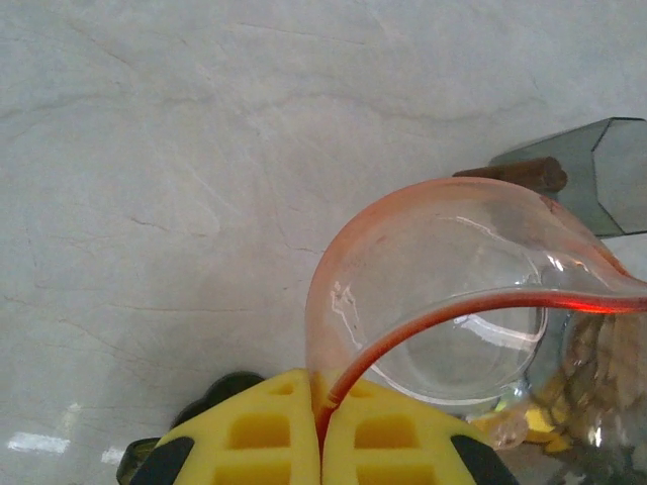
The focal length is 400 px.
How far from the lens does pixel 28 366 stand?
0.22 m

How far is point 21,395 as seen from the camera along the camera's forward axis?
22.1 centimetres

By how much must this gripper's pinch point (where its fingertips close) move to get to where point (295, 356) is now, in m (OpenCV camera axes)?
(-0.016, 0.043, 0.183)

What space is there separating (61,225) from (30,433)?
0.12m

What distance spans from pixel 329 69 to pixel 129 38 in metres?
0.14

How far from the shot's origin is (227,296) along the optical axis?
0.26m

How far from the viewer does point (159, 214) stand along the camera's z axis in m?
0.25

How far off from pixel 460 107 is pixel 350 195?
13.3cm

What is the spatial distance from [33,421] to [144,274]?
10.0cm

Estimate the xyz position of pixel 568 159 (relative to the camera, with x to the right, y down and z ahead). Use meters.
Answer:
(0.171, -0.058, 0.268)

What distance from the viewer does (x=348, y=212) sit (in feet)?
0.97

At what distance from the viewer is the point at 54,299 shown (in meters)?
0.23

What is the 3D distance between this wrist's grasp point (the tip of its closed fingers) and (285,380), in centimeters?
1.4

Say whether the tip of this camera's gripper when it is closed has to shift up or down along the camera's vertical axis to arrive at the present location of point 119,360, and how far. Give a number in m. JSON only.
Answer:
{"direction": "down", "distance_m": 0.035}

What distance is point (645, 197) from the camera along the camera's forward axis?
26.8cm

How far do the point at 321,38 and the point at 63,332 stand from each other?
26.5cm

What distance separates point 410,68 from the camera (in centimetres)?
32.3

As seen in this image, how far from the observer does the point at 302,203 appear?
0.28 meters

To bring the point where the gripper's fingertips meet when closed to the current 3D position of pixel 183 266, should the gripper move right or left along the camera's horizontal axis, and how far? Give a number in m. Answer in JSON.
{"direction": "left", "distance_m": 0.087}

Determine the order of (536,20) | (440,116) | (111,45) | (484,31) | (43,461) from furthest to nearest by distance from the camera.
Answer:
(536,20), (484,31), (440,116), (111,45), (43,461)

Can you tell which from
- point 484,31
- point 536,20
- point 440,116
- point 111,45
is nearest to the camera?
point 111,45

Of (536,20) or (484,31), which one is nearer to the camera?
(484,31)

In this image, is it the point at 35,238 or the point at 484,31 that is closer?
the point at 35,238

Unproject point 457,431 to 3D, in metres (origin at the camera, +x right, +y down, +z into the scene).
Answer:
(0.023, 0.030, 0.064)

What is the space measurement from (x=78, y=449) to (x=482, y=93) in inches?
15.69

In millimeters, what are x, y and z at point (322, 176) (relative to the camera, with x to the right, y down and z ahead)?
(4, -50, 291)

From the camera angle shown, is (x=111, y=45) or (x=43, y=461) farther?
(x=111, y=45)
